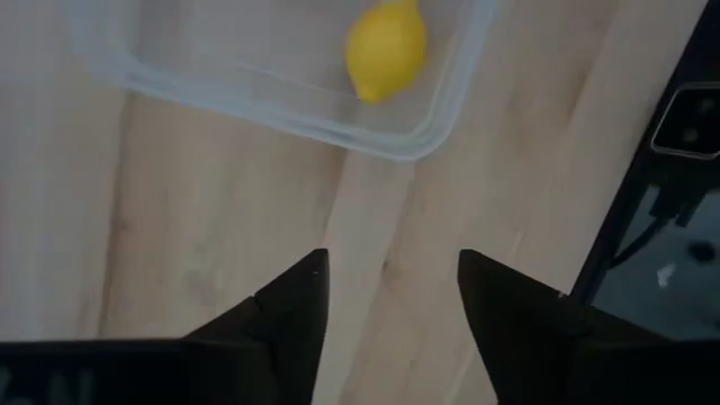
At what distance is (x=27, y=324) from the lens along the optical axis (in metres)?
0.26

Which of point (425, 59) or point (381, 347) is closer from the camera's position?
point (425, 59)

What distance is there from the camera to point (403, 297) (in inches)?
11.22

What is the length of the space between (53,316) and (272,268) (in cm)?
16.0

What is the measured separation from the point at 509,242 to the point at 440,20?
0.17 m

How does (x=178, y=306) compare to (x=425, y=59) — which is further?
(x=178, y=306)

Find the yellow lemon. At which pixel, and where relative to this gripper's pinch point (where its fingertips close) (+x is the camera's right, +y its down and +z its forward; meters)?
(386, 51), offset (0.003, -0.103, 0.087)

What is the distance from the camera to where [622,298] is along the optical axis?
0.30 m

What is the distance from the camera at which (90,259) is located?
0.25 metres

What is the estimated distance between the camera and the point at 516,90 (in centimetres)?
25.2

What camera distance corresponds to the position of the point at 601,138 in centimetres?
26.9

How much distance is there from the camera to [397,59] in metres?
0.20

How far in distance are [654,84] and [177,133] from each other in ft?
1.10

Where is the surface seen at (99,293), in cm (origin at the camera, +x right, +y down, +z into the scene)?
(-18.8, 6.2, 25.7)

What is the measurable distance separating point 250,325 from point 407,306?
0.24 meters

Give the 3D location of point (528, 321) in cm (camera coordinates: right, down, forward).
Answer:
(3.2, 2.2, 7.0)

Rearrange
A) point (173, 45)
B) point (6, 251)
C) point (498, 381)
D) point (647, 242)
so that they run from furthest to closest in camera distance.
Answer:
1. point (647, 242)
2. point (6, 251)
3. point (173, 45)
4. point (498, 381)

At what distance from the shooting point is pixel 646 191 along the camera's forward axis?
0.892 ft
